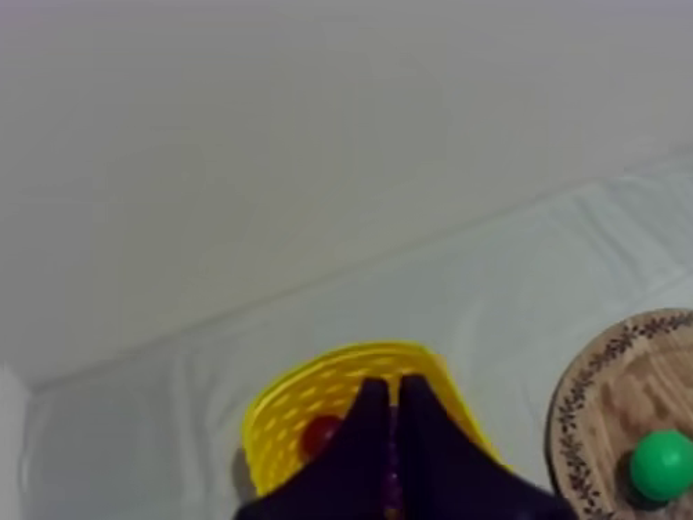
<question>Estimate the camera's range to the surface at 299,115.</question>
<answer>54.3 cm</answer>
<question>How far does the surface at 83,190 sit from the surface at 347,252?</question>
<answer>32.8 cm</answer>
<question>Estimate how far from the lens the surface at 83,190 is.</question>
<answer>51.6 cm</answer>
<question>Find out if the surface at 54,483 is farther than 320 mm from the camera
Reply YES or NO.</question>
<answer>YES</answer>
